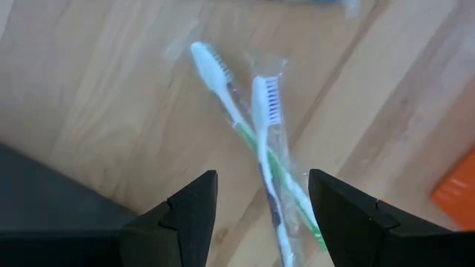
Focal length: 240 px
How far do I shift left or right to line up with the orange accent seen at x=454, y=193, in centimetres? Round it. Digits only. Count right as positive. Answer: 15
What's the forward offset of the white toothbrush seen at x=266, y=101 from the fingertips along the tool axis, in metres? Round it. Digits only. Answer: 0.04
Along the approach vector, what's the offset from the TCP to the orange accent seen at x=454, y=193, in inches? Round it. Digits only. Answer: 2
